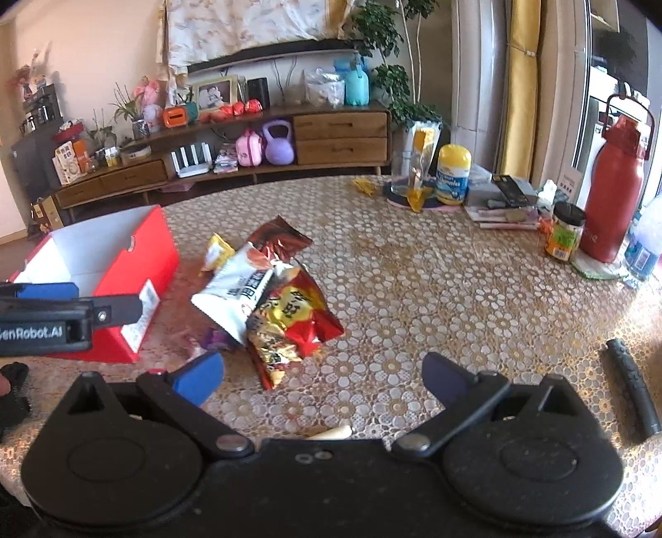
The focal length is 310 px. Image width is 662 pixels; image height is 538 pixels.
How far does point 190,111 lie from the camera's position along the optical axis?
62.11 inches

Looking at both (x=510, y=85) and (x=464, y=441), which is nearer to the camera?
(x=464, y=441)

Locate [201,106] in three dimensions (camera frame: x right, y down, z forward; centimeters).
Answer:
(-81.0, -116.2, 168.2)

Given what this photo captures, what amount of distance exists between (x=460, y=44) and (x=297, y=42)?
913 mm

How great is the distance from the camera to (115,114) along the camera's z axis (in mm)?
1653

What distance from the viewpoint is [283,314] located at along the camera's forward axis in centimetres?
29.6

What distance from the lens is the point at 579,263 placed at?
39.0cm

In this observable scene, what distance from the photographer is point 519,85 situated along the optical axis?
1075 mm

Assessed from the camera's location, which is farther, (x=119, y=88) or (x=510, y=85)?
(x=119, y=88)

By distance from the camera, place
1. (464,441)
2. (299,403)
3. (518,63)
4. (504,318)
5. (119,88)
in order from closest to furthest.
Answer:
1. (464,441)
2. (299,403)
3. (504,318)
4. (518,63)
5. (119,88)

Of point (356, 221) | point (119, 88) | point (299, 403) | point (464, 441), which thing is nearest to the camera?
point (464, 441)

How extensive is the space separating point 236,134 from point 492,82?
1.582 m

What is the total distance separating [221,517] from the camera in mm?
37

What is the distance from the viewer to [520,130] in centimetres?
121.5

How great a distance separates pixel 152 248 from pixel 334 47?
1.677 meters

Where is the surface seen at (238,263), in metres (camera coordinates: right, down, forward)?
(-0.099, -0.022, 0.349)

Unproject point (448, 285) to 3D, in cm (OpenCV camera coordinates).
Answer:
(16.3, 0.5, 38.5)

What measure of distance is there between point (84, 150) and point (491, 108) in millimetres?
2815

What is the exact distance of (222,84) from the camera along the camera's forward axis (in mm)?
1619

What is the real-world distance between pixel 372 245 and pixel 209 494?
0.443 metres

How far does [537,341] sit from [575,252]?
25.1 cm

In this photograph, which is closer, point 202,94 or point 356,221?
point 356,221

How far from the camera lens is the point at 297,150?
5.278ft
